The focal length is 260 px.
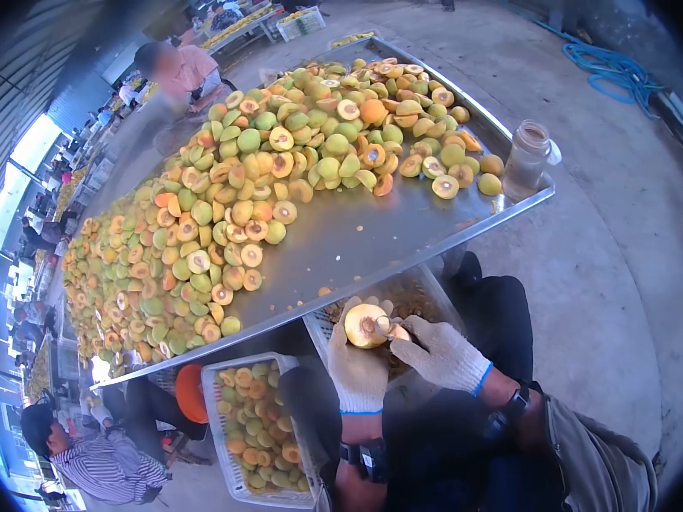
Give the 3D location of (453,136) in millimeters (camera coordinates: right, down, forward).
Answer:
(290, -312, 591)

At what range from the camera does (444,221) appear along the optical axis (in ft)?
1.833

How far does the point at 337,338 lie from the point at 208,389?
0.718 meters

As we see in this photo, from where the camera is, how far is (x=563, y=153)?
3.137 ft

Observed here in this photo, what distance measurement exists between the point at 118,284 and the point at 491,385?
105.2cm

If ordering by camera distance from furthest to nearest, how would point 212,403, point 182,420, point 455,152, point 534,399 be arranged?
point 182,420, point 212,403, point 455,152, point 534,399

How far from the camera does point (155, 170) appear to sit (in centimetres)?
116.6

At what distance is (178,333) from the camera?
644 millimetres

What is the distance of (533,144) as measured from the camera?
37.1 cm

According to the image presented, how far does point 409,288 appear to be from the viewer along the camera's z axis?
2.892 ft

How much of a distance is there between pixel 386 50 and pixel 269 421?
1.535 metres

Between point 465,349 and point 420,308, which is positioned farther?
point 420,308

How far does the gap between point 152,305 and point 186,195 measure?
0.333 m

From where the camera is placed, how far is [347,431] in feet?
1.091

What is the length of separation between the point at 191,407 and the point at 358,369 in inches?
35.64

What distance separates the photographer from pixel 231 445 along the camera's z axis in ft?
2.213

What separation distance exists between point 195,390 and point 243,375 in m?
0.316

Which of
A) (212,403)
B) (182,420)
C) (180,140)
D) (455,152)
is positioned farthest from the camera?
(180,140)

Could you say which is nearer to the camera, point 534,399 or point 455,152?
point 534,399

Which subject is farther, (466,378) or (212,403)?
(212,403)

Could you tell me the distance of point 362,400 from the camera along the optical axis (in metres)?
0.334

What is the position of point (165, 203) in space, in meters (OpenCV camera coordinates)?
(-0.497, -0.153, 0.612)

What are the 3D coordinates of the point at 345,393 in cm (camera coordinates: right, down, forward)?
(0.5, 19.3, 33.5)
